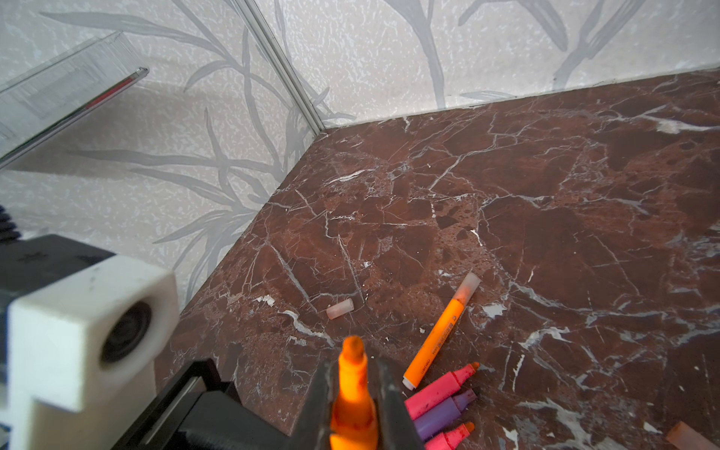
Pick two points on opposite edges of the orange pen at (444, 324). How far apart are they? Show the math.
Actual size: about 13.3 cm
Endpoints: (406, 387), (475, 275)
Size in pixels = sqrt((475 - 406)^2 + (387 - 275)^2) = 132 px
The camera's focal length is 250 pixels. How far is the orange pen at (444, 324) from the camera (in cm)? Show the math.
Distance from the camera = focal length * actual size / size in pixels = 250 * 13.3 / 132 = 25.2 cm
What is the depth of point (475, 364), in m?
0.239
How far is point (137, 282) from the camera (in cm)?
7.8
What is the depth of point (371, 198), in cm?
47.0
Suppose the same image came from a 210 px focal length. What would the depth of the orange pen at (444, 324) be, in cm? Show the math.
Distance from the camera = focal length * actual size / size in pixels = 210 * 13.3 / 132 = 21.2 cm
